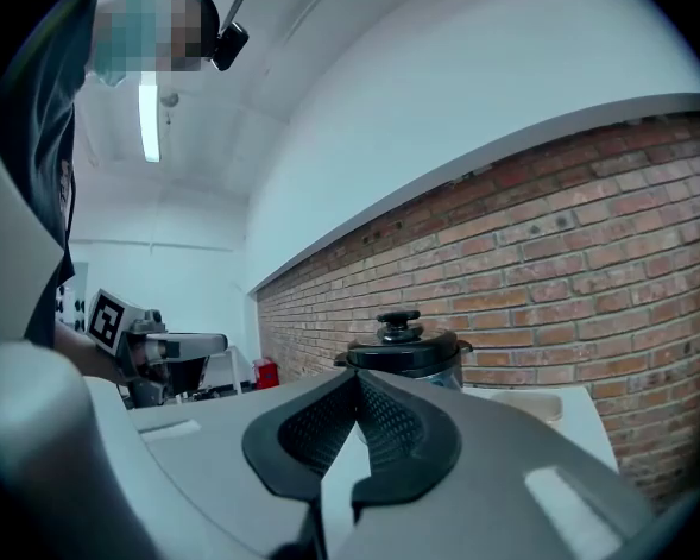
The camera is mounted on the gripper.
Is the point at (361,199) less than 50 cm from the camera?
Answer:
nope
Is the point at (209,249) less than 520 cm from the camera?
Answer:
yep
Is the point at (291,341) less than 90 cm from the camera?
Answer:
nope
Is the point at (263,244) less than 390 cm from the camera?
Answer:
yep
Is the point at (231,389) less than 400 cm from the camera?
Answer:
yep
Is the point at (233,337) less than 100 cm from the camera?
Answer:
nope
